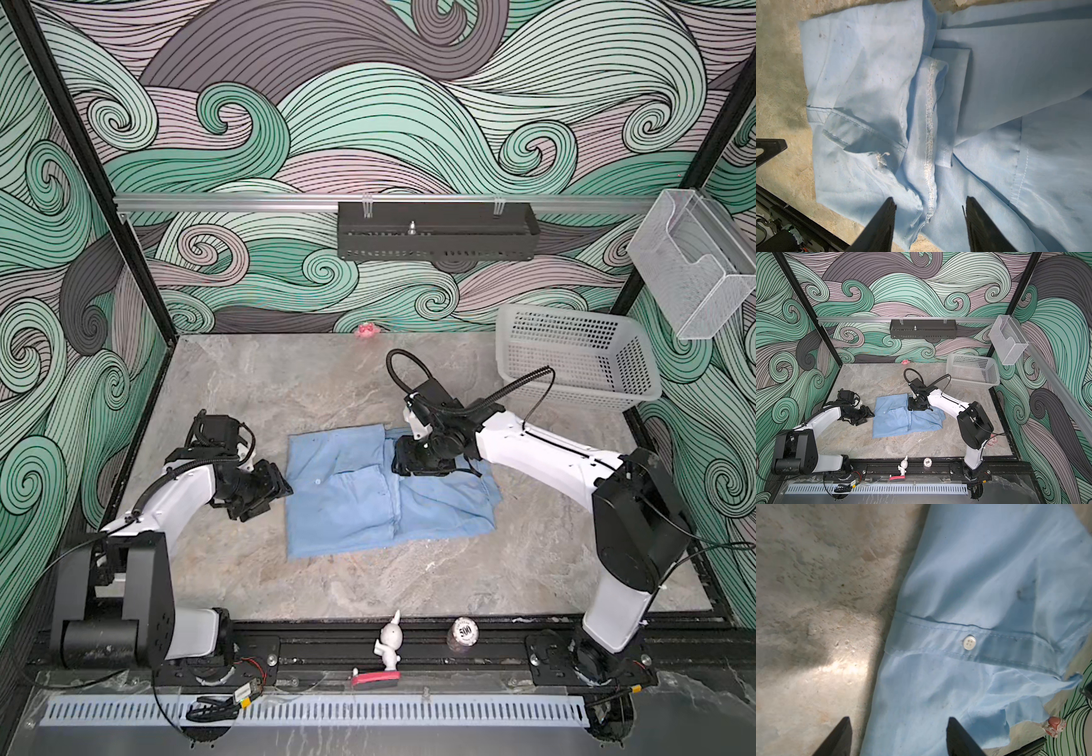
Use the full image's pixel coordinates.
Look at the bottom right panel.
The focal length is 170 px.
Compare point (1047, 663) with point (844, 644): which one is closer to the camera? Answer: Point (844, 644)
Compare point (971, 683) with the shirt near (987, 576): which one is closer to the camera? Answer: The shirt near (987, 576)
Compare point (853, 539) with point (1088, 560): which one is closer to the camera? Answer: Point (853, 539)
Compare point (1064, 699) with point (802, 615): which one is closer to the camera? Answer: Point (802, 615)
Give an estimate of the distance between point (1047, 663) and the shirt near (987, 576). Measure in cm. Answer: Approx. 8.5 centimeters
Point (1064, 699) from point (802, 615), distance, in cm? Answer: Approx. 81.8 centimeters
